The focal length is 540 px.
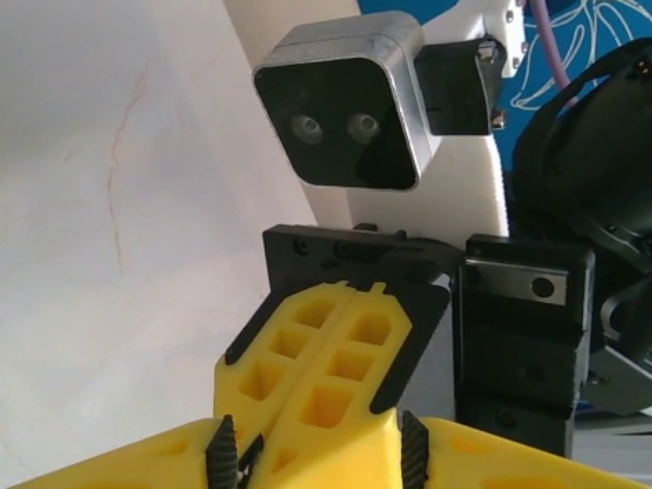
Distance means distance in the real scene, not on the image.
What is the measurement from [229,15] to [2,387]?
19.69 inches

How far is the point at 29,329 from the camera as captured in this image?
0.930 ft

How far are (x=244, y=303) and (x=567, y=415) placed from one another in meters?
0.357

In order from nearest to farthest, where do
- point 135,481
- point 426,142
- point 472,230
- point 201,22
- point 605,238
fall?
1. point 135,481
2. point 426,142
3. point 472,230
4. point 605,238
5. point 201,22

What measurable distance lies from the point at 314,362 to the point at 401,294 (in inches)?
1.15

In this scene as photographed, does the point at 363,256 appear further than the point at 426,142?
Yes

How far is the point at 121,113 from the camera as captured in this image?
1.281 ft

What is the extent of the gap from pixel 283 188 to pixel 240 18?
208 millimetres

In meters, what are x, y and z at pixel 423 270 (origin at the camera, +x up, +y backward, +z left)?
(-0.007, -0.146, -0.026)

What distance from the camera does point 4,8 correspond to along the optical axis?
31.7cm

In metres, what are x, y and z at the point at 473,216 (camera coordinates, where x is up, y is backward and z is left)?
(0.008, -0.164, -0.044)

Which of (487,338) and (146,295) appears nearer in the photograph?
(487,338)

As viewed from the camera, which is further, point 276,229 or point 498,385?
point 276,229

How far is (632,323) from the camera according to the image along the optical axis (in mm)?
223

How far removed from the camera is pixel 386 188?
151 mm

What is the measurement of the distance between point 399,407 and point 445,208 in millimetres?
72

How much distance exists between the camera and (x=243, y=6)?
24.37 inches

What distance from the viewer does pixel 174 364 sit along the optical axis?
0.380 meters

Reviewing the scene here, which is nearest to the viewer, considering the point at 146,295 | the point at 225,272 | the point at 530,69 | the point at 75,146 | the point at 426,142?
the point at 426,142

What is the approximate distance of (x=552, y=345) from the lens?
0.148m

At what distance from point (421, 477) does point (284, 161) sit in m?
0.561

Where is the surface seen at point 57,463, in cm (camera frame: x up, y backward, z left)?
(-11.6, -28.0, 14.2)

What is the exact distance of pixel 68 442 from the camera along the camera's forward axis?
11.35 inches
